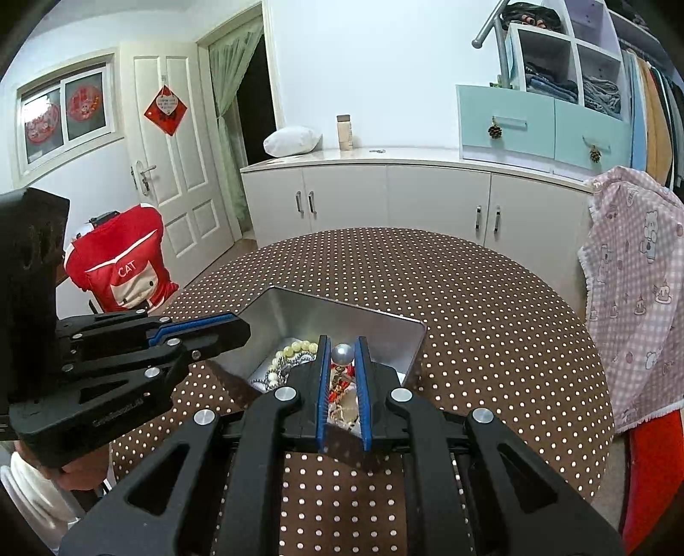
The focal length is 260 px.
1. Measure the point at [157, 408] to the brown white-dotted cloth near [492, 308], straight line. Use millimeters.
311 mm.
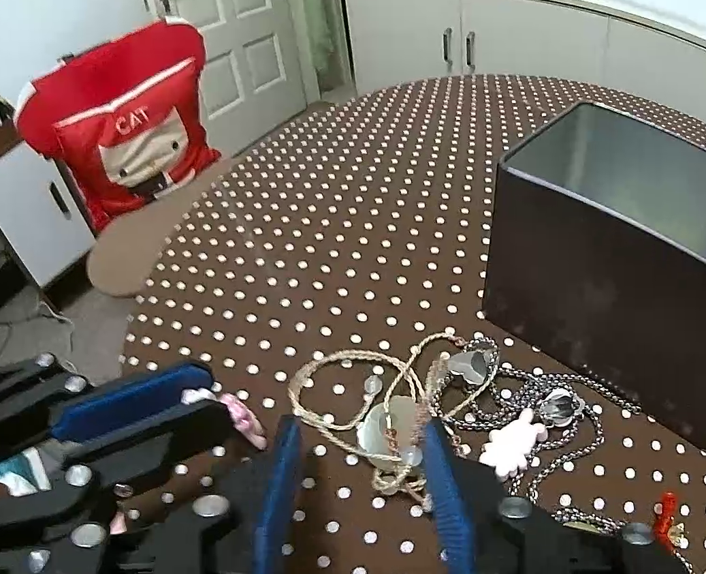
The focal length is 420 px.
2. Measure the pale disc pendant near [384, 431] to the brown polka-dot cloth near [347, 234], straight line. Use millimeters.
111 mm.
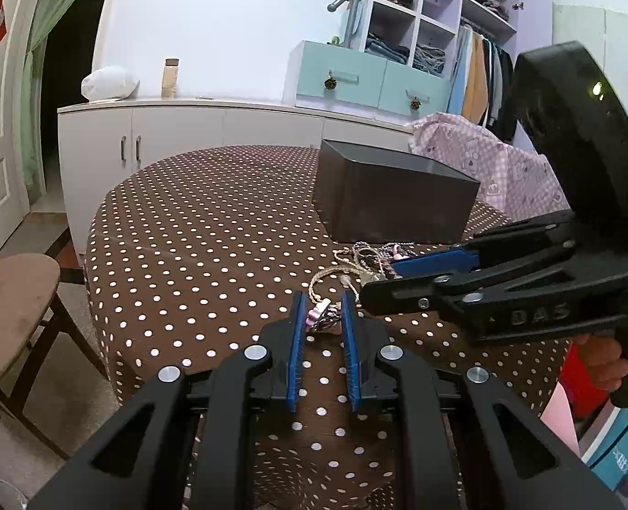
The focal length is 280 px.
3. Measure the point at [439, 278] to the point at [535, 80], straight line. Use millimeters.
90 mm.
